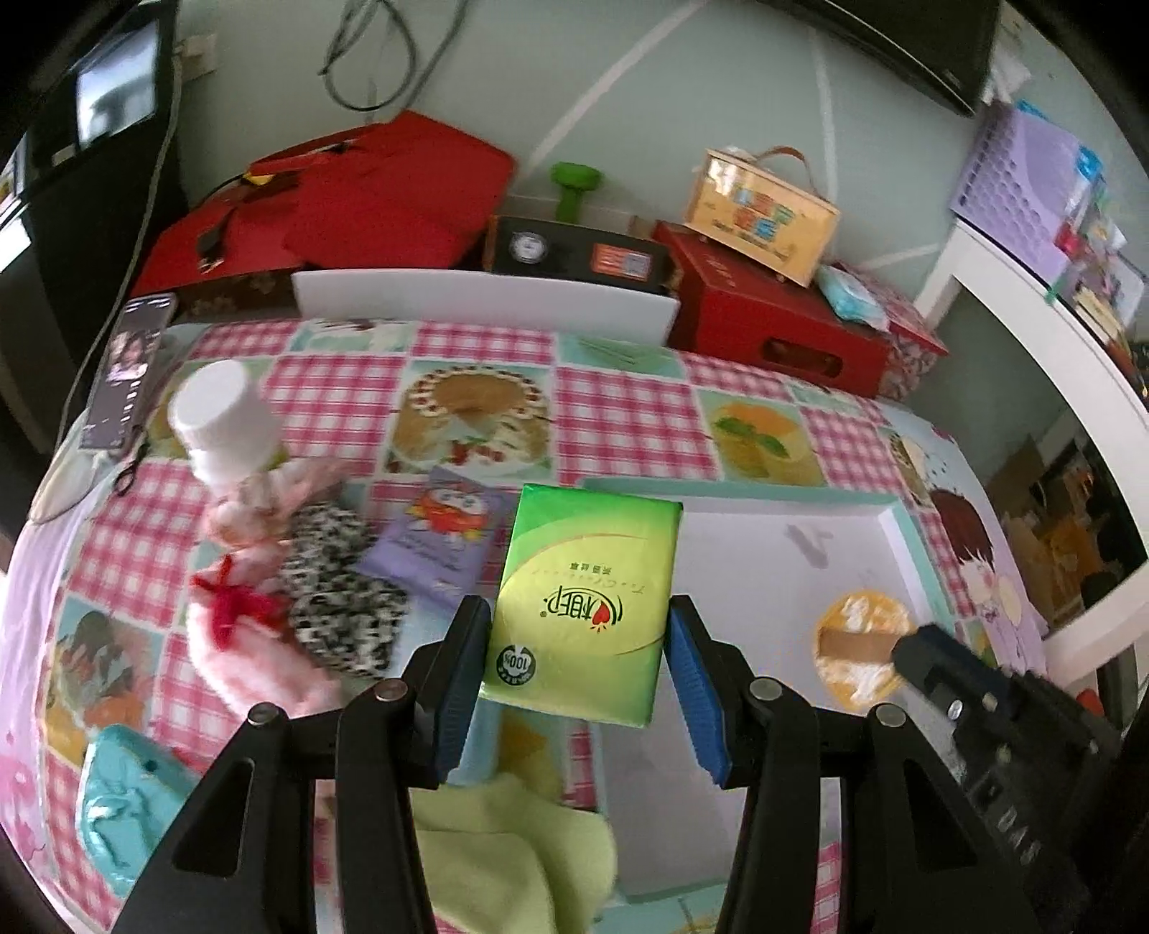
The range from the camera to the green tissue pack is 112 millimeters.
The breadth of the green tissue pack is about 45 millimeters.
